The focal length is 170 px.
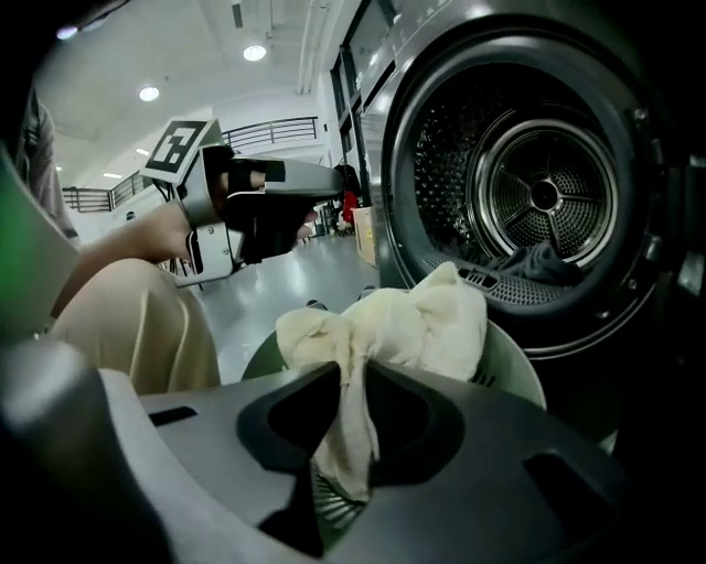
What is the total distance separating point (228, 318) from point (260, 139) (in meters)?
5.55

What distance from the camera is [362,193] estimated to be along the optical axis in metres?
3.26

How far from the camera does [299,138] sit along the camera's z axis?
4.04 metres

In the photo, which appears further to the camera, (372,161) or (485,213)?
(485,213)

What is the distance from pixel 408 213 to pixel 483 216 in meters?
0.41

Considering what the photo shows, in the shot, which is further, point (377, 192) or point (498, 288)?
point (377, 192)

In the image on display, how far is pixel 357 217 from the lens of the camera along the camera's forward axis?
4.808 feet

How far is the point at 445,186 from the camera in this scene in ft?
1.67

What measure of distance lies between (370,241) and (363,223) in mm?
180

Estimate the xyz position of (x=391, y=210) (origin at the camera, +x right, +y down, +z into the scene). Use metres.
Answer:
(0.100, -0.168, 0.390)

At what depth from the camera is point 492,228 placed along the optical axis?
0.51m

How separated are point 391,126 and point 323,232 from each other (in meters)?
4.41

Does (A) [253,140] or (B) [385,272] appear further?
(A) [253,140]

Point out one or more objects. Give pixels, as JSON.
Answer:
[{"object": "cloth", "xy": [408, 325]}]

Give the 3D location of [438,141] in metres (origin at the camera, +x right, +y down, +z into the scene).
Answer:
(0.279, -0.435, 0.400)

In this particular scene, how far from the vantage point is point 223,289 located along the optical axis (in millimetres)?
1380

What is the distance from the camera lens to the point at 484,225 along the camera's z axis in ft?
1.73

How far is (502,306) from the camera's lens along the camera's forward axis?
18.7 cm
